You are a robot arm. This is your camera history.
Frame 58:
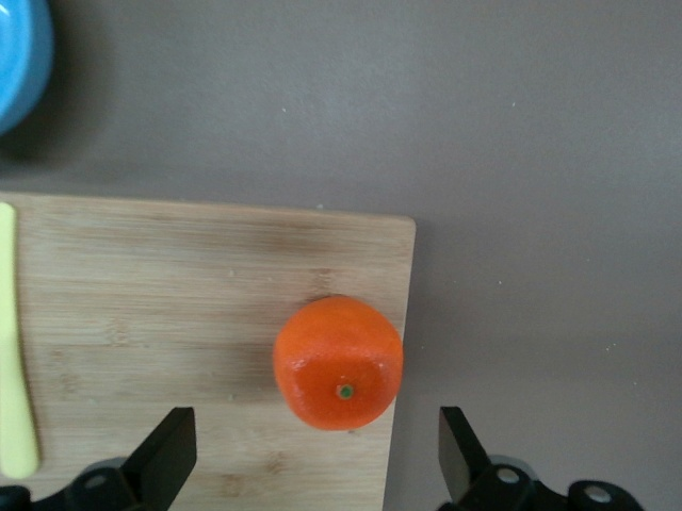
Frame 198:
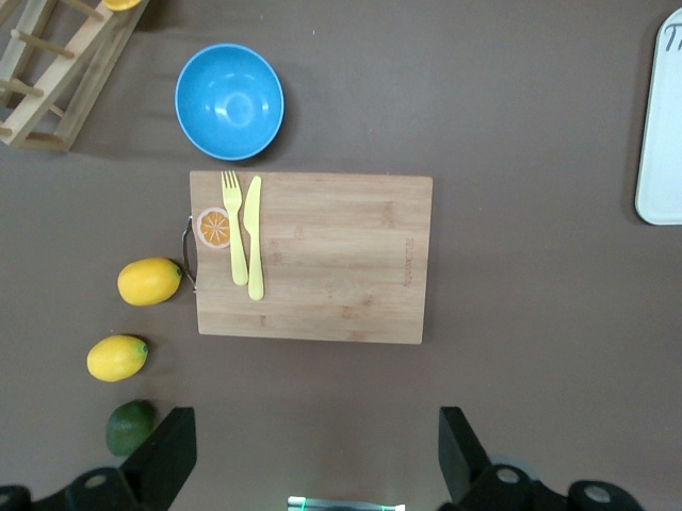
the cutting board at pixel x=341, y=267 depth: 57.4 centimetres
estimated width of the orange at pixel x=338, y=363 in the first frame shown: 7.0 centimetres
